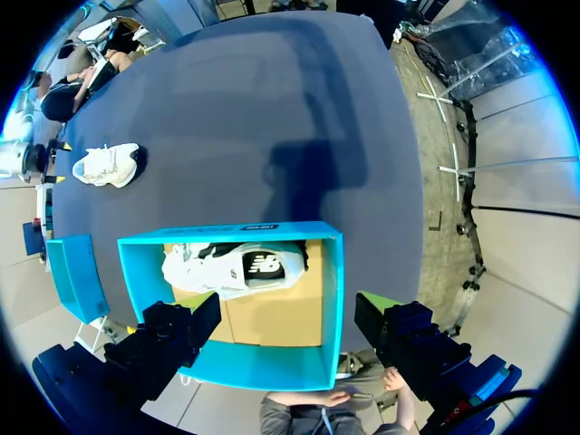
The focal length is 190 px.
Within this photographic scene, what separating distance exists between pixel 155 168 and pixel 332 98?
0.433 meters

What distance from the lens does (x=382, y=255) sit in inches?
14.26

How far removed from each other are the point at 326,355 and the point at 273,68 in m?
0.621

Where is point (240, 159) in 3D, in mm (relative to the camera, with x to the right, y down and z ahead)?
(-95, -122, 358)

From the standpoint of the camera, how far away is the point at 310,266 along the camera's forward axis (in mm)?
367

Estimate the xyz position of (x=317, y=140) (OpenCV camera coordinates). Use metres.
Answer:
(0.057, -0.159, 0.348)

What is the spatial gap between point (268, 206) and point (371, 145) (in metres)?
0.242

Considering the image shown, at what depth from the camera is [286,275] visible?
25.9 centimetres

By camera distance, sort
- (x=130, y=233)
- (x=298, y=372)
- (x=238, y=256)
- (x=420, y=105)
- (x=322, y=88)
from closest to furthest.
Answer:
(x=238, y=256), (x=298, y=372), (x=322, y=88), (x=130, y=233), (x=420, y=105)

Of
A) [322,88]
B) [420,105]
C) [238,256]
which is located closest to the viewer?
[238,256]

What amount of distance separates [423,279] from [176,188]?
1556 mm

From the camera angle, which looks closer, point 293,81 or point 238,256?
point 238,256

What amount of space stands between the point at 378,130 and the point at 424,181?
3.431 ft

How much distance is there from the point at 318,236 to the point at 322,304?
220mm

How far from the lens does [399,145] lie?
0.340 m

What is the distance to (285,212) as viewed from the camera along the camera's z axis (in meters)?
0.363

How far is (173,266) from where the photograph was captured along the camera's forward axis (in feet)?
1.003

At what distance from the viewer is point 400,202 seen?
1.151ft

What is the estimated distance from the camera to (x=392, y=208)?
0.353 meters

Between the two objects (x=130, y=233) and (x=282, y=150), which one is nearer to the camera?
(x=282, y=150)

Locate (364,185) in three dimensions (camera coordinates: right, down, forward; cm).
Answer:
(15.0, -7.1, 35.1)

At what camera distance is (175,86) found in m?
0.347

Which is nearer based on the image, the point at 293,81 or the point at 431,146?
the point at 293,81
